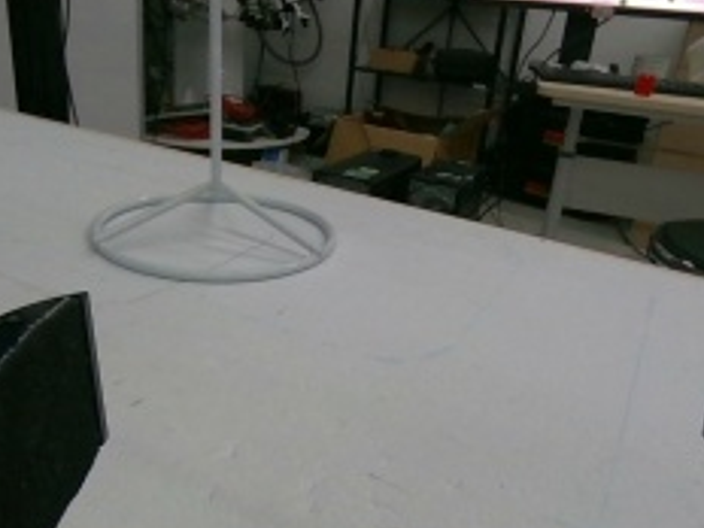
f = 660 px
Range to the spot at column 19, row 344? Roughly is fine.

That's 6 centimeters.

Which lies at the greater depth: the spot at column 465, row 16 or the spot at column 526, row 411?

Probably the spot at column 465, row 16.

From the camera, how far is the spot at column 687, row 396? Roughly is fine.

Depth: 26 centimeters.

Would you say the spot at column 484, row 53 sits under 230 centimeters away from the camera?

no

